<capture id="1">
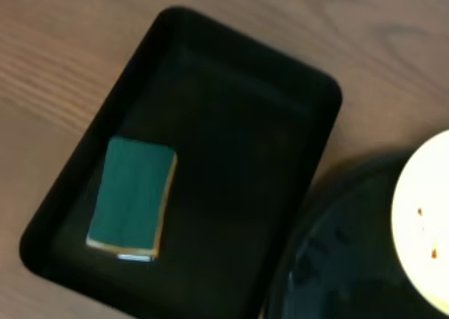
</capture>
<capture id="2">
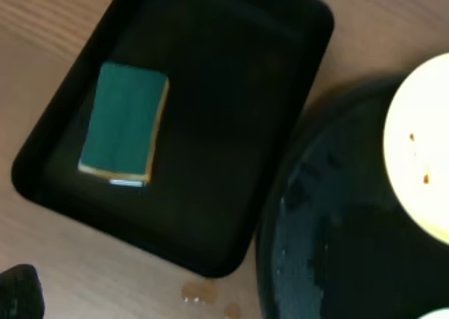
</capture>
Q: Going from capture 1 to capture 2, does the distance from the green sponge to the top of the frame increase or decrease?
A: decrease
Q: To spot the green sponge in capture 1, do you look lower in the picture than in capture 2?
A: yes
